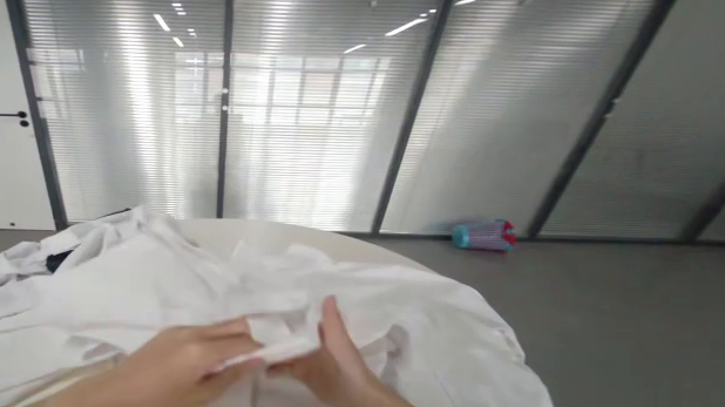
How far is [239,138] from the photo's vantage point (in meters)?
4.837

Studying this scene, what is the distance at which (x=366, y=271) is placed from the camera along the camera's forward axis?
2.269 ft

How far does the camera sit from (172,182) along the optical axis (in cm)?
504.8

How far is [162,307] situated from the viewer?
0.343m

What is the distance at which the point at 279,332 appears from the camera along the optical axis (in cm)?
34.6

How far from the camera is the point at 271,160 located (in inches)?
199.55

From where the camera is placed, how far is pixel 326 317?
35.9cm

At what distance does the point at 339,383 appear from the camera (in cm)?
33.6
